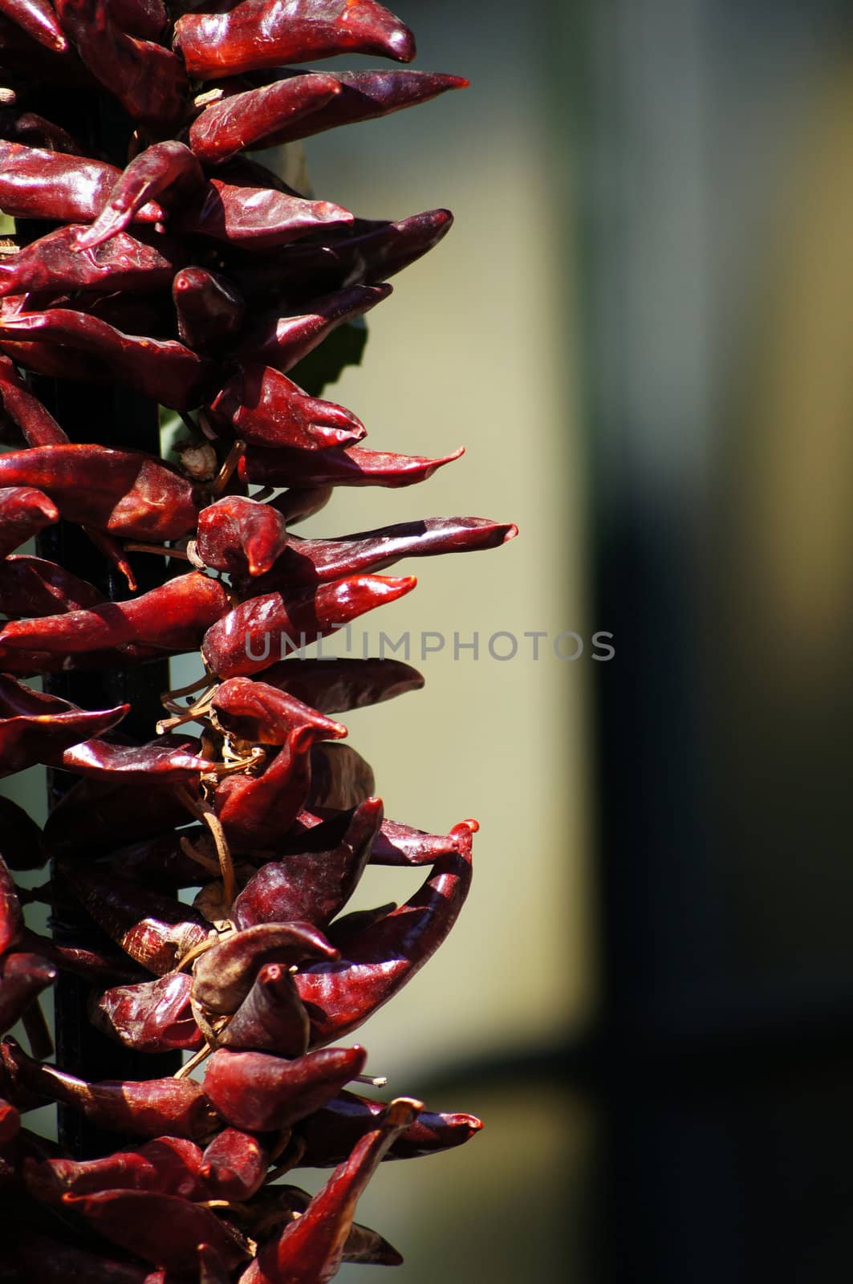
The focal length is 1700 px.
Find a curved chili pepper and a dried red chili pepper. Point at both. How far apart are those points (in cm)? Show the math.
Curved chili pepper: at (380, 549), depth ≈ 49.0 cm
Dried red chili pepper: at (337, 466), depth ≈ 50.4 cm
Gap across the image ≈ 2.8 cm
Depth gap = 50.4 - 49.0 = 1.4 cm
Distance = √(gap across the image² + depth gap²) = √(2.8² + 1.4²) = 3.1 cm
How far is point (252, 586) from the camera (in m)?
0.492
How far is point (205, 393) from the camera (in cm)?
50.6
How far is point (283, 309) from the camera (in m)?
0.507
